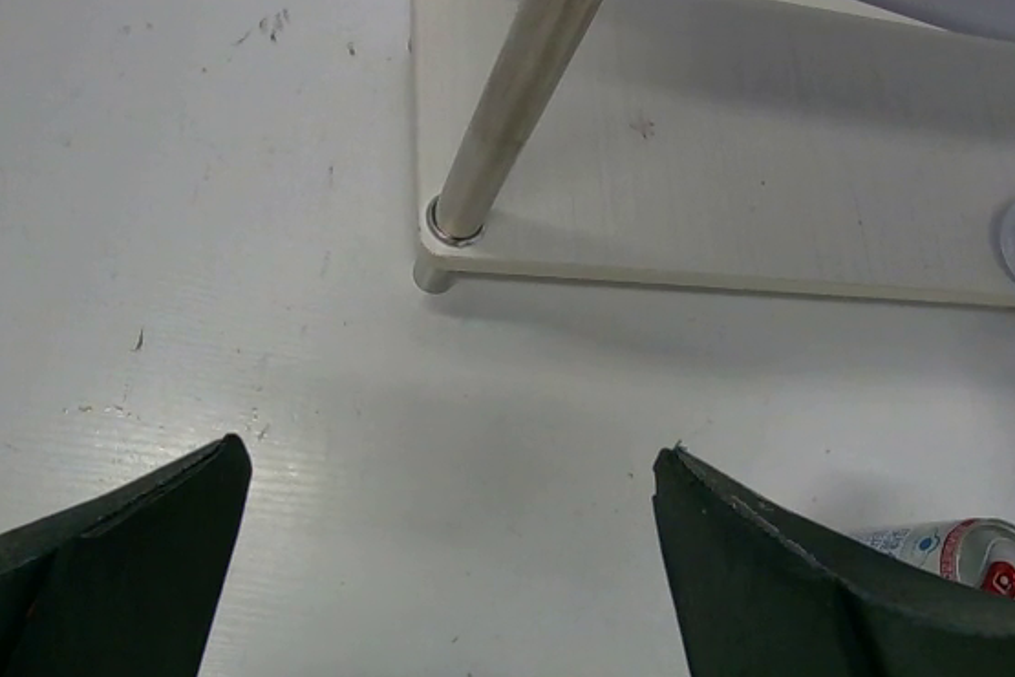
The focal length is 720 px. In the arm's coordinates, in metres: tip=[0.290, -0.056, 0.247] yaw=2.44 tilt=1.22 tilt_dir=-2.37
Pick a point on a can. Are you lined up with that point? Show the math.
Can: pixel (988, 555)
Going straight down, the gripper lands at: (346, 550)
Gap right in the picture ≈ 0.259 m
Gap up in the picture ≈ -0.005 m
Picture right, in the arm's axes = (cos(yaw), sin(yaw)) = (cos(2.44), sin(2.44)) = (-0.764, 0.645)
Picture up, in the arm's axes = (-sin(yaw), cos(yaw)) = (-0.645, -0.764)
Move = gap right × picture right + gap up × picture up = 0.259 × (-0.764, 0.645) + (-0.005) × (-0.645, -0.764) = (-0.195, 0.171) m
Goal = tip + move = (0.290, -0.056) + (-0.195, 0.171) = (0.095, 0.115) m
Distance to move = √((-0.195)² + 0.171²) = 0.259 m
Lined up (within 0.02 m)? 0.259 ≥ 0.02, so no
